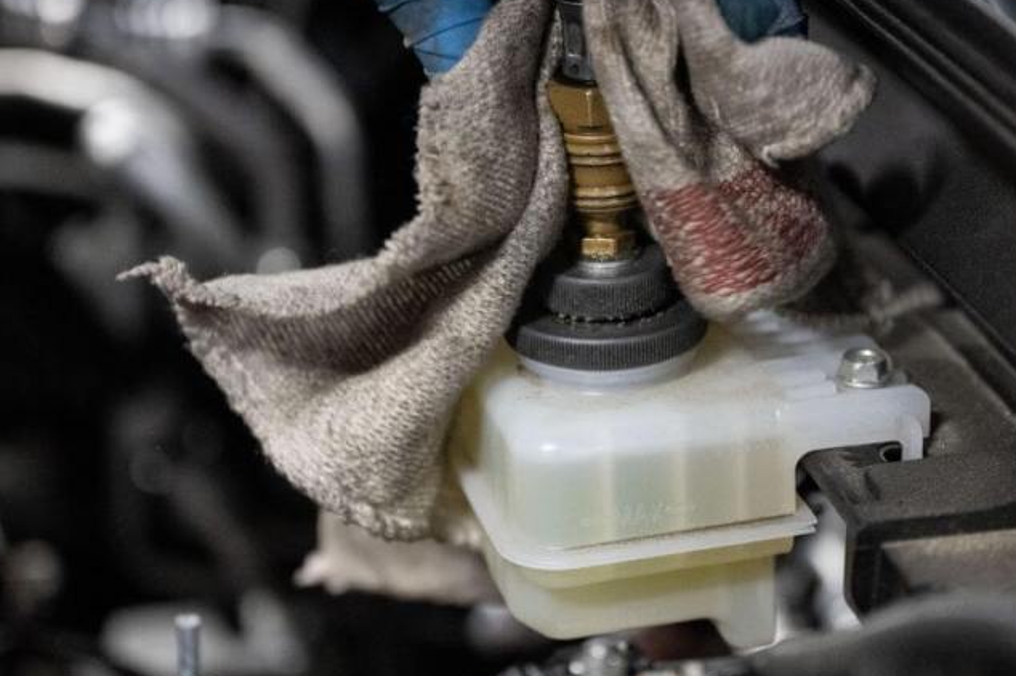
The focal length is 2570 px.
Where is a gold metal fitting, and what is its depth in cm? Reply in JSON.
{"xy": [595, 172], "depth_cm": 69.8}
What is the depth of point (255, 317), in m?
0.720
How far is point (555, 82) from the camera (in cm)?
69.5
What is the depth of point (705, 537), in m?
0.703
